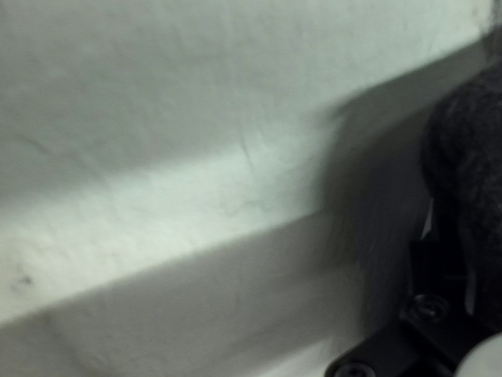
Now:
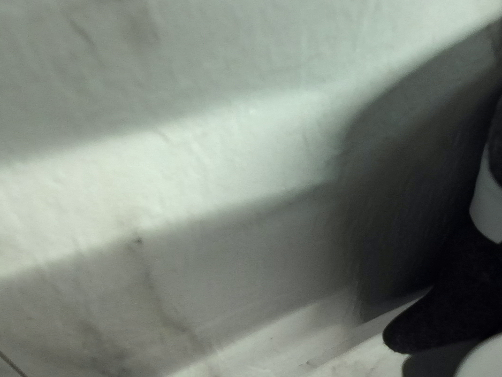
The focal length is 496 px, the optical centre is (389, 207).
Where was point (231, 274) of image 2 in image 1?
[166, 315]
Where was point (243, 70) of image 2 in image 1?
[143, 57]
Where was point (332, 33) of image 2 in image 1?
[266, 11]
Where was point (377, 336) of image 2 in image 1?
hidden
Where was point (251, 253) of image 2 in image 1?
[190, 289]
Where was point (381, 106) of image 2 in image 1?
[343, 109]
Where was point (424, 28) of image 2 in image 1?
[391, 10]
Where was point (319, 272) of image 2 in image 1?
[283, 308]
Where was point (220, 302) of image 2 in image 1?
[157, 348]
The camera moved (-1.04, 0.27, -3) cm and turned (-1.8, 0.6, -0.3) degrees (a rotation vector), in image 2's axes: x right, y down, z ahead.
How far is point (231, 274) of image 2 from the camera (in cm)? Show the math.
Match in image 1: (166, 315)
Lens distortion: small
Without the rotation = (166, 315) rotated by (1.8, -0.6, 0.3) degrees = (161, 298)
Disparity in x = 161 - 231 = -70 px
Pixels from centre = 161 - 389 = -228 px
Depth = (focal length · move right - pixels from centre · move ahead) / disparity = (496 · (-1.04) - (-228) · (-3)) / (-70) = (-515.84 - 684) / (-70) = -1199.84 / (-70) = 17.1 cm
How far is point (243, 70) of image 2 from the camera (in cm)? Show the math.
Match in image 1: (143, 57)
Lens distortion: small
Without the rotation = (143, 57) rotated by (1.8, -0.6, 0.3) degrees = (135, 38)
Disparity in x = 135 - 243 = -108 px
Pixels from centre = 135 - 389 = -254 px
Depth = (focal length · move right - pixels from centre · move ahead) / disparity = (496 · (-1.04) - (-254) · (-3)) / (-108) = (-515.84 - 762) / (-108) = -1277.84 / (-108) = 11.8 cm
